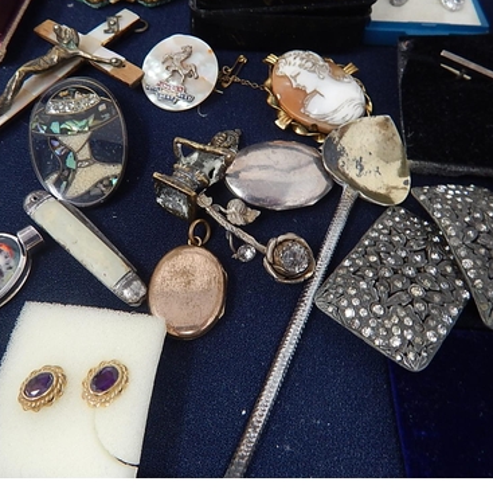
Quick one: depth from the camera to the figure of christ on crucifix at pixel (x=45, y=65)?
28.8 cm

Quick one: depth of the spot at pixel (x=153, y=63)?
29.4 cm

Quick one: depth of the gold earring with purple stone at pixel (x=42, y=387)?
22.8 cm

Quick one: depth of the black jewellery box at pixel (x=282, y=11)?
28.9 cm

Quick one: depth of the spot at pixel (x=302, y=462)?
23.4 cm

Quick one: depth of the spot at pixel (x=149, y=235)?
26.8 cm

